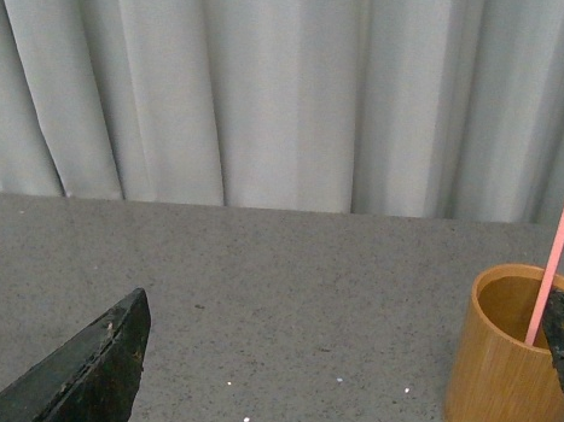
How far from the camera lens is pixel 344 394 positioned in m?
0.403

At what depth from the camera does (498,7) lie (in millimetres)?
516

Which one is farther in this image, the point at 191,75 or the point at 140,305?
the point at 191,75

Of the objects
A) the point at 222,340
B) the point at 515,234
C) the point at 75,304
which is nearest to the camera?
the point at 222,340

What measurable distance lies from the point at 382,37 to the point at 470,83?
123mm

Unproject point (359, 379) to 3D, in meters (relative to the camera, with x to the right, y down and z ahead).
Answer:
(0.067, 0.145, 0.416)

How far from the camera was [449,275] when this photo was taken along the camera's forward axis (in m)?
0.527

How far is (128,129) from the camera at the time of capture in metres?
0.624

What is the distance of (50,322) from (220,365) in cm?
18.3

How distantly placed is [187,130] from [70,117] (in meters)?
0.146

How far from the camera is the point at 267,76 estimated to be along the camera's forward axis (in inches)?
21.80

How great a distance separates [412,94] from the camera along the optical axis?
54.6 centimetres

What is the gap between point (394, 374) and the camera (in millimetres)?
419

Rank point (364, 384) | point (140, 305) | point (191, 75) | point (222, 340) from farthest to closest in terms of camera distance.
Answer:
point (191, 75) > point (222, 340) > point (364, 384) > point (140, 305)

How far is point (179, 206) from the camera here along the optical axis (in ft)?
2.130

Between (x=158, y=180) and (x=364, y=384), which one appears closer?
(x=364, y=384)

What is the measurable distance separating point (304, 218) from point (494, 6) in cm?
33.3

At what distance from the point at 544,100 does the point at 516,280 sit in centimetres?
28.4

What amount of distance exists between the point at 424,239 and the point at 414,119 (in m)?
0.146

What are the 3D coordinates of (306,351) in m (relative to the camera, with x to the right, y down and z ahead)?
(0.022, 0.128, 0.443)

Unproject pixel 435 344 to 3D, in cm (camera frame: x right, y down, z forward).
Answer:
(14.3, 12.4, 44.5)

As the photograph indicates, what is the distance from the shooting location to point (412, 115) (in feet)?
1.838

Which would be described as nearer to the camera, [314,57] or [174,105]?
[314,57]
